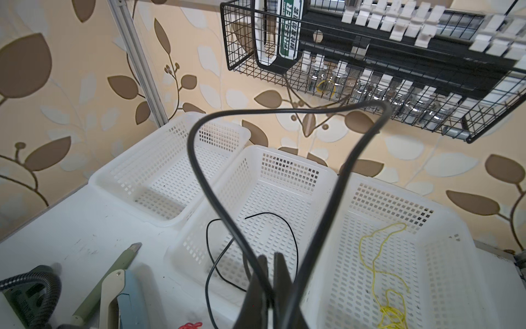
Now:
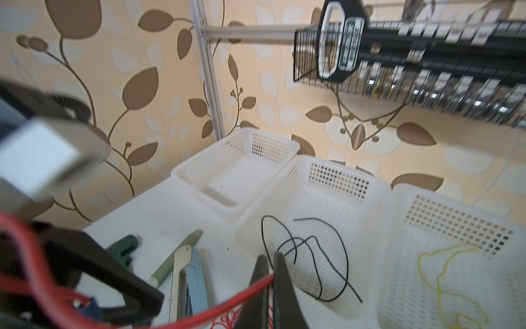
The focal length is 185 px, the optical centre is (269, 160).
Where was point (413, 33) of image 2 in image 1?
[357, 23]
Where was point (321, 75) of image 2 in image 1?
[261, 62]
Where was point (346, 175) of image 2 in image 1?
[297, 165]
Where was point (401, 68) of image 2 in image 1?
[344, 64]
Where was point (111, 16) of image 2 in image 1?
out of view
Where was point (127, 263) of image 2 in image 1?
[38, 302]
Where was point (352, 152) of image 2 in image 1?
[304, 139]
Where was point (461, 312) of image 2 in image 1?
[389, 286]
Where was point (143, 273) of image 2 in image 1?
[63, 312]
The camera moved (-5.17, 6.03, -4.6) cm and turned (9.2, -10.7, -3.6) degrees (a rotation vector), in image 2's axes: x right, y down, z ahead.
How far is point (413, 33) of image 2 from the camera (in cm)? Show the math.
In image 1: (357, 23)
Lens distortion: small, but non-square pixels can throw off triangulation
Depth by eye ~ 26.1 cm
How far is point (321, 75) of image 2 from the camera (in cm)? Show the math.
In image 1: (261, 62)
Lens distortion: small, but non-square pixels can throw off triangulation
Depth by eye ~ 37.7 cm
